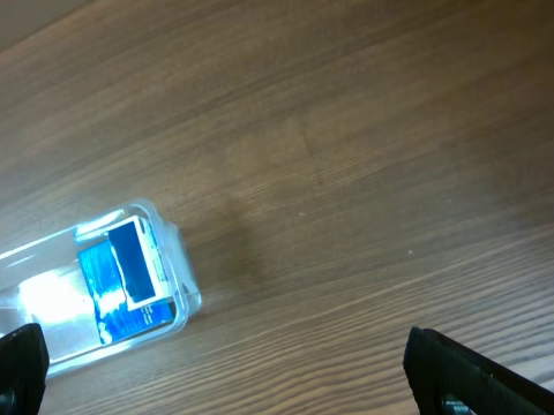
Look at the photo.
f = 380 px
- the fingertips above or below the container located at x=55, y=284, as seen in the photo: below
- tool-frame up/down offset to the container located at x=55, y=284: down: 8.5 in
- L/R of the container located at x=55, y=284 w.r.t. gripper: left
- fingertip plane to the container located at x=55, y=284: 12.5 in
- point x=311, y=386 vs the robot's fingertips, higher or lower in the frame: lower
